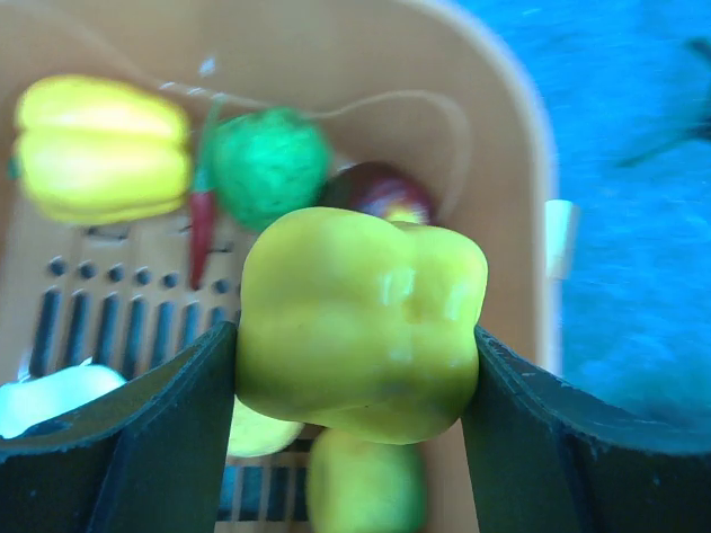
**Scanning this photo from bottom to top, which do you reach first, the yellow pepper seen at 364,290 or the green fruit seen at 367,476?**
The green fruit.

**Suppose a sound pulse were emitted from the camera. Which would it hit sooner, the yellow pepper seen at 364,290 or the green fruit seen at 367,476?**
The yellow pepper.

